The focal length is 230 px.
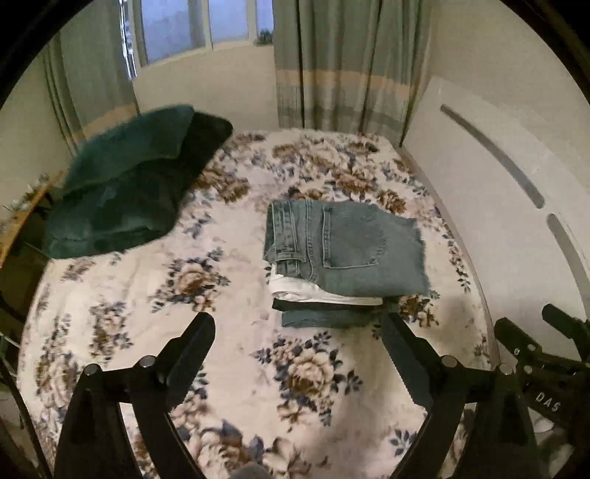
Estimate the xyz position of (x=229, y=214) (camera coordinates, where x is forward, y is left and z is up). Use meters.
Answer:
(0.694, 0.218, 0.113)

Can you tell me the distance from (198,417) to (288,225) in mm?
441

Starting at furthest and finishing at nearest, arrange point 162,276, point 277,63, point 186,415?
point 277,63, point 162,276, point 186,415

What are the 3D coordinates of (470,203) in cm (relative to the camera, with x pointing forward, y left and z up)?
(62.7, -62.4, 16.4)

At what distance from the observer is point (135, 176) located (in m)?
0.614

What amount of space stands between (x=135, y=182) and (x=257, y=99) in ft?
2.930

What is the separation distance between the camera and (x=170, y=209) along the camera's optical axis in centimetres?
64.6

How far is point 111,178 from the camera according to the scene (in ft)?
2.010

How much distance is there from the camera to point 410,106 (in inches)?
38.31

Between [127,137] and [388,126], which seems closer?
[127,137]

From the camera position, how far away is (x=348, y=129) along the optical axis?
1.182 meters

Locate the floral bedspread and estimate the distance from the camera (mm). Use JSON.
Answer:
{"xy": [148, 295], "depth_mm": 516}

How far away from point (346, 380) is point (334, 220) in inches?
12.97

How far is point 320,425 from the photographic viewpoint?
345mm

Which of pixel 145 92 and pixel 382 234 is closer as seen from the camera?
pixel 382 234

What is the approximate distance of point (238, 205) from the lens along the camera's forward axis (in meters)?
0.717

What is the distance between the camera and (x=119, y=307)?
0.482 meters

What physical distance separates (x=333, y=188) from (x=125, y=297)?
755 mm
